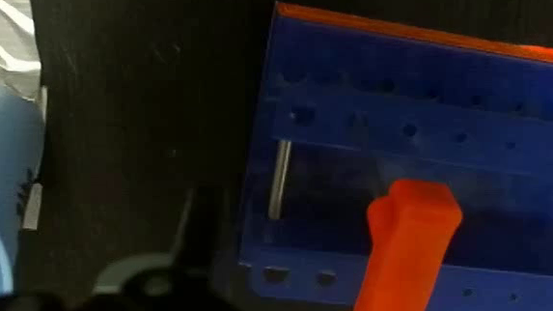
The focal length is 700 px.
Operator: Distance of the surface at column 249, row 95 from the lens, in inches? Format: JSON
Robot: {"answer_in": 13.6}
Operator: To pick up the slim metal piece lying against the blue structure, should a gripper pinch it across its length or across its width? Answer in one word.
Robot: Width
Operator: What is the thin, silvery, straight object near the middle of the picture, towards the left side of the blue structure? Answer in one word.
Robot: Rod
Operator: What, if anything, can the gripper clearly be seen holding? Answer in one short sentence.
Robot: The gripper can't clearly be seen holding anything.
